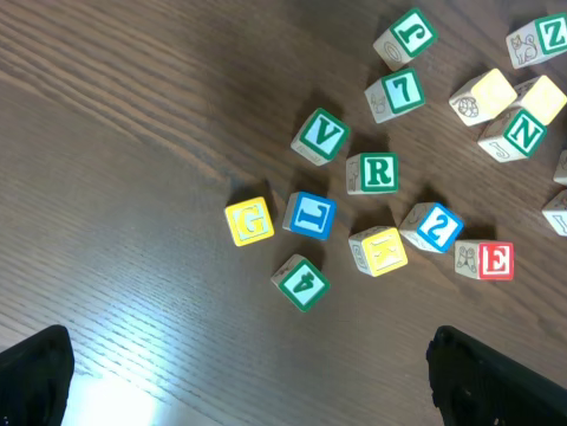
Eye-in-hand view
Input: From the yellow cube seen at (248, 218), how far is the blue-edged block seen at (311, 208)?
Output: 47 millimetres
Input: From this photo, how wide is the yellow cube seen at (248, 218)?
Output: 30 millimetres
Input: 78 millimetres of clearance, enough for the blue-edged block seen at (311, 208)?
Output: Yes
